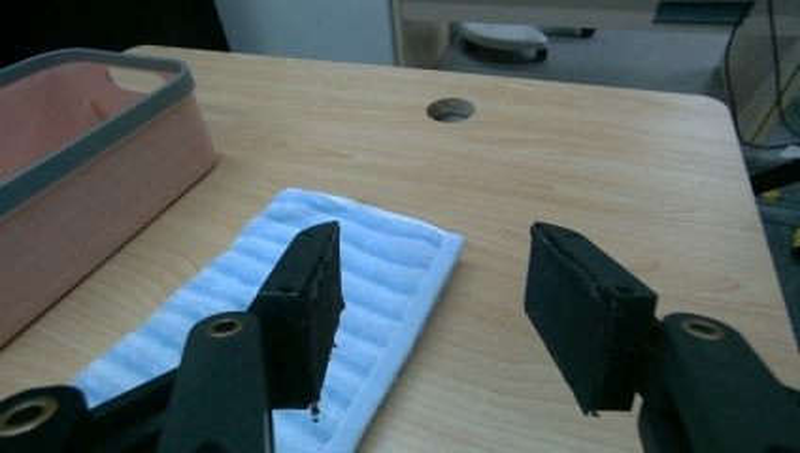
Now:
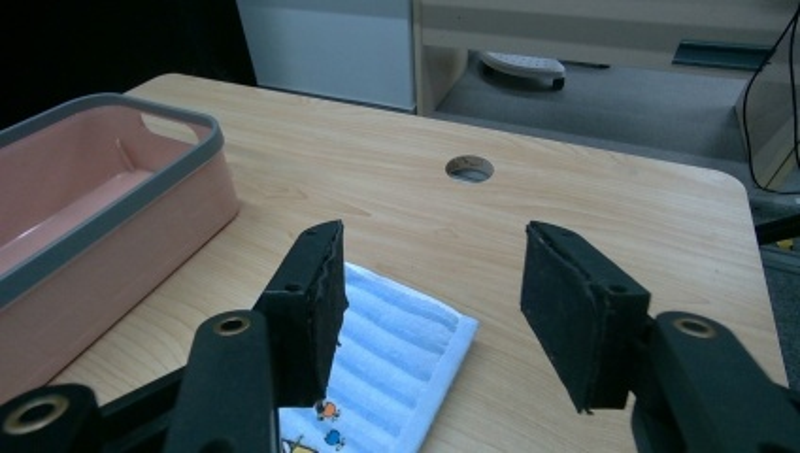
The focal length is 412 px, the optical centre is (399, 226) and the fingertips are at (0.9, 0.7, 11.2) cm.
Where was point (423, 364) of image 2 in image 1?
[409, 281]
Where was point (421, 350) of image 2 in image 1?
[406, 267]
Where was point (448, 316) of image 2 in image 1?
[432, 233]
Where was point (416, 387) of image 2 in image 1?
[403, 303]
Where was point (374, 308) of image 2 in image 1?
[357, 235]
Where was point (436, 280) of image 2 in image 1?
[421, 209]
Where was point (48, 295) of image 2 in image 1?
[14, 232]
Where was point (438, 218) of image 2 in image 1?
[420, 154]
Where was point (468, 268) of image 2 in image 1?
[453, 197]
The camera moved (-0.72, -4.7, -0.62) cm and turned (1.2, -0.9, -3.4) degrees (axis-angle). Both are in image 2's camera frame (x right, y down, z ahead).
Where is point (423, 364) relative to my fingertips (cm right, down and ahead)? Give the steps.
Match in image 1: (409, 281)
Lens distortion: small
Corrected for the turn = (409, 281) rotated by (-1.2, 0.9, 3.4) degrees = (412, 291)
Parallax in y = 291 - 364 = -73 px
Pixels from centre = 291 - 226 = 65 px
Depth = (focal length · move down - pixels from centre · move ahead) / parallax = (412 · (-4.7) - 65 · (-0.62)) / (-73) = (-1936.4 - (-40.3)) / (-73) = -1896.1 / (-73) = 26.0 cm
Right of the camera = (x - centre x) · depth / focal length = (423 - 399) · 26.0 / 412 = 1.5 cm
Down from the camera = (y - centre y) · depth / focal length = (364 - 226) · 26.0 / 412 = 8.7 cm
From the fingertips = (right, down, depth) - fingertips = (1.5, 8.7, 26.0) - (0.9, 0.7, 11.2) = (0.6, 8.0, 14.8) cm
Between the fingers? no
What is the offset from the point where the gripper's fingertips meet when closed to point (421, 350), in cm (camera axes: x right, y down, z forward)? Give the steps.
Match in image 1: (406, 267)
Lens distortion: small
Corrected for the turn = (406, 267) rotated by (-1.2, 0.9, 3.4) degrees = (410, 276)
Parallax in y = 276 - 350 = -74 px
Pixels from centre = 276 - 226 = 50 px
Depth = (focal length · move down - pixels from centre · move ahead) / parallax = (412 · (-4.7) - 50 · (-0.62)) / (-74) = (-1936.4 - (-31)) / (-74) = -1905.4 / (-74) = 25.7 cm
Right of the camera = (x - centre x) · depth / focal length = (421 - 399) · 25.7 / 412 = 1.4 cm
Down from the camera = (y - centre y) · depth / focal length = (350 - 226) · 25.7 / 412 = 7.7 cm
From the fingertips = (right, down, depth) - fingertips = (1.4, 7.7, 25.7) - (0.9, 0.7, 11.2) = (0.5, 7.0, 14.5) cm
Between the fingers? no
